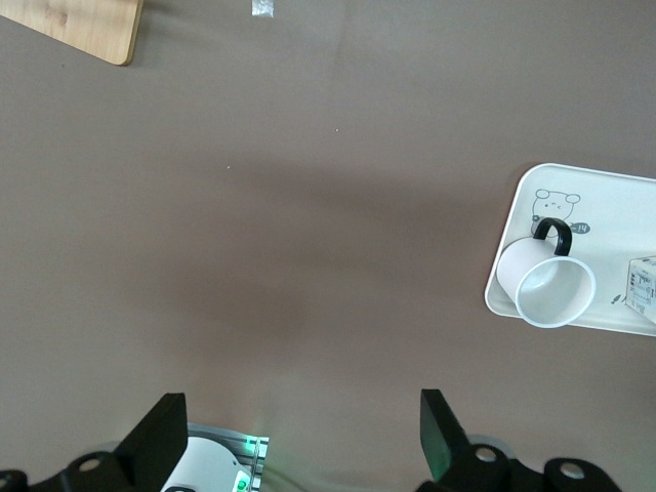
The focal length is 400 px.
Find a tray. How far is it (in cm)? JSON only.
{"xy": [607, 207], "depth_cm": 51.5}
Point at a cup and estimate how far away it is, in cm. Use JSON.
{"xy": [549, 286], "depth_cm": 54.1}
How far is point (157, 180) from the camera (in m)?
0.52
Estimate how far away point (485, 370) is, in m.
0.61
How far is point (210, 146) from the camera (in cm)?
49.7
